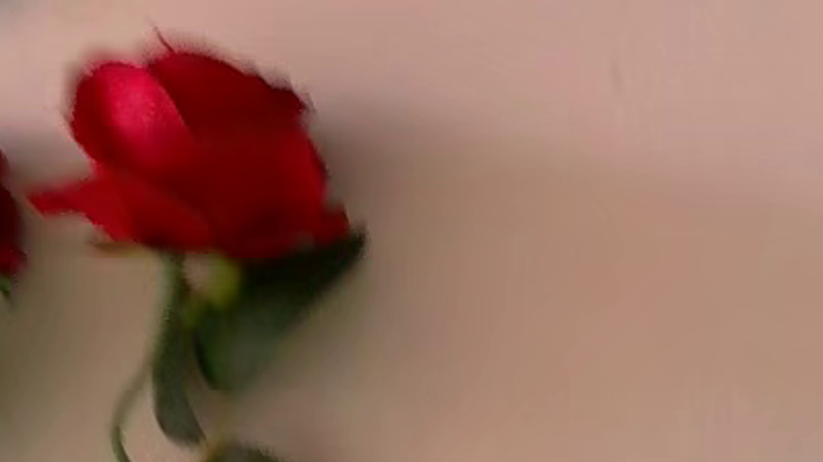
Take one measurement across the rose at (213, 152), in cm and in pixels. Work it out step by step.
True size: about 5.4 cm
Edges: (178, 252), (243, 69)
Apparent size = sqrt((243 - 178)^2 + (252 - 69)^2) = 194 px
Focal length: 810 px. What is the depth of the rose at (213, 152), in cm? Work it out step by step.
Depth = focal length * true size / apparent size = 810 * 5.4 / 194 = 22.5 cm
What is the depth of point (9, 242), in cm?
29.5
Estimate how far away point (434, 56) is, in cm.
27.4
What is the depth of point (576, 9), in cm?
26.4
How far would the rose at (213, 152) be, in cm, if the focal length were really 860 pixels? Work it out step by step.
Depth = focal length * true size / apparent size = 860 * 5.4 / 194 = 23.9 cm
